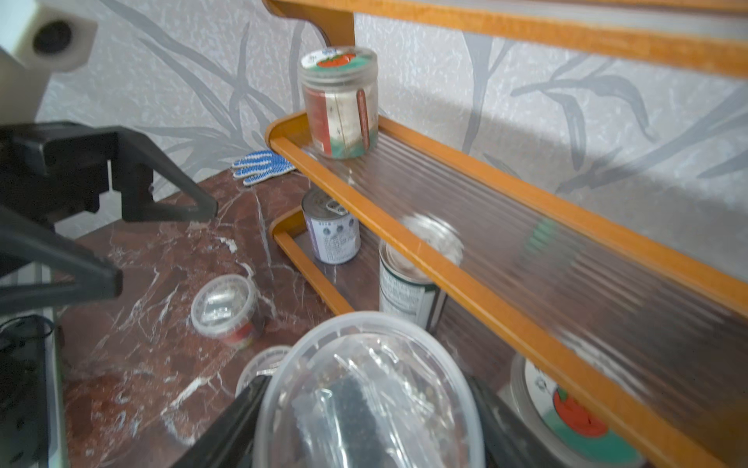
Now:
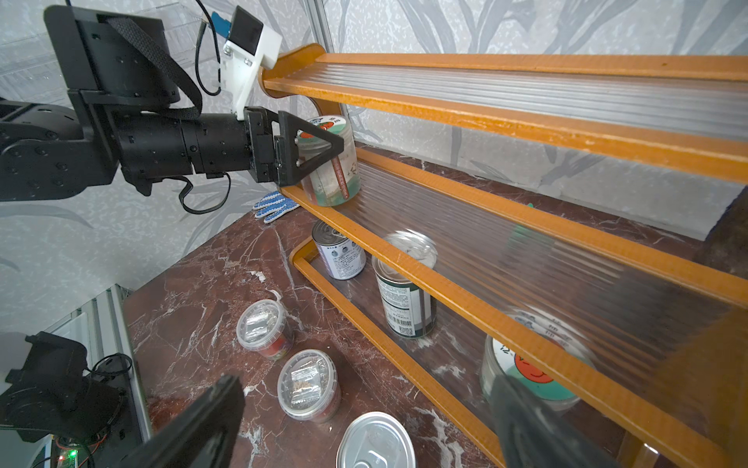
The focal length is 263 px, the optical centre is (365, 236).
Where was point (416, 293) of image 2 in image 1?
[431, 296]
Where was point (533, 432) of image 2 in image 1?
on the gripper
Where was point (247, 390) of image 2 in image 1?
[196, 383]
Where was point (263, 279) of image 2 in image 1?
[234, 249]
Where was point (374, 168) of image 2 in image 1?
[389, 136]
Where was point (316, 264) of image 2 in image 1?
[301, 241]
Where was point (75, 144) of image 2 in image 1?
moved
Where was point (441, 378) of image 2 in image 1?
hidden
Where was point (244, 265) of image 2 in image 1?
[213, 229]
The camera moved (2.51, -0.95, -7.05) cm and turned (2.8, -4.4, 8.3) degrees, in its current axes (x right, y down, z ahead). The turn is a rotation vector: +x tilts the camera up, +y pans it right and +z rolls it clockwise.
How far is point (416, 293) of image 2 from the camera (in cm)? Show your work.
Same point in image 1: (431, 296)
Lens distortion: small
Without the rotation = (431, 296) rotated by (-2.8, 4.4, -8.3) degrees = (463, 299)
Disparity in x = 463 - 416 = 47 px
Pixels from centre = 463 - 365 = 98 px
Depth = (focal length * move right - pixels from centre * move ahead) / disparity = (263 * 2.51 - 98 * (-7.05)) / 47 = (660.13 - (-690.9)) / 47 = 1351.03 / 47 = 28.7 cm
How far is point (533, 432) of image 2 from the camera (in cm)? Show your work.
Same point in image 1: it moves with the camera, so can't triangulate
Estimated depth: about 7.2 cm
